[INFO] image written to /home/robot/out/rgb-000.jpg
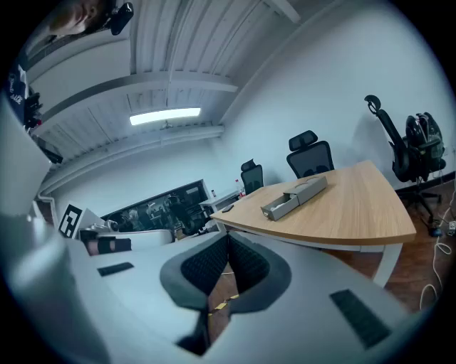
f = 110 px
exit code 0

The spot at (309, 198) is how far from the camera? 0.47 metres, roughly.
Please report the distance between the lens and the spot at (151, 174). Somewhere near 2.56 metres.
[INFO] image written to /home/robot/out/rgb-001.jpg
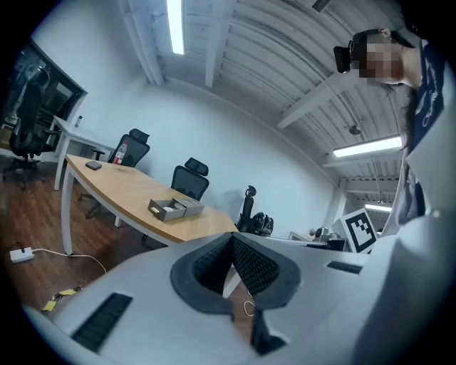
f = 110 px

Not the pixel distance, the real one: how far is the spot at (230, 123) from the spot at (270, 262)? Close to 2.33 metres.
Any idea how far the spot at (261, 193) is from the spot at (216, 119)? It's about 1.75 metres.
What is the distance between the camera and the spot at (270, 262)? Close to 0.06 metres.
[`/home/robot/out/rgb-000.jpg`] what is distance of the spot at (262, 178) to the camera 1.80 metres.
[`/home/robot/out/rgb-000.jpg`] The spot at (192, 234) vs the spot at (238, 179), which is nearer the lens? The nearer one is the spot at (192, 234).
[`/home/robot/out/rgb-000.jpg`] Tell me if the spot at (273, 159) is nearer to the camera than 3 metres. Yes
